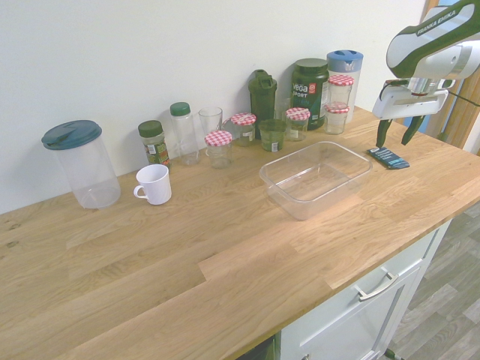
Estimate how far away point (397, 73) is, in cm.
61.1
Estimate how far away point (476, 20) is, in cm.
43.0
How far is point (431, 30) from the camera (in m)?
0.511
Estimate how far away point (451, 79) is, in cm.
61.2
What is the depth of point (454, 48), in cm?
56.1
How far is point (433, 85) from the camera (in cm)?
69.3
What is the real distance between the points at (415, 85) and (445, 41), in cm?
22.8
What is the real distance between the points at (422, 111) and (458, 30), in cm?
34.4
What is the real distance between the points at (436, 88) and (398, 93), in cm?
8.8
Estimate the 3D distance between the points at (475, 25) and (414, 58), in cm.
12.6
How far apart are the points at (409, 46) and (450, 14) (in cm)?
9.2
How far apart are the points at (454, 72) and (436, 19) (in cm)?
13.9
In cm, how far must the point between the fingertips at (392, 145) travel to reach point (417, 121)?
8.5
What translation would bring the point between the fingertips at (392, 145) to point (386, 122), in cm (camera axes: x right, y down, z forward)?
-5.4, -5.0, -7.4
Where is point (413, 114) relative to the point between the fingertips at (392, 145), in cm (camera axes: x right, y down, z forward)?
1.5, -7.1, -7.6
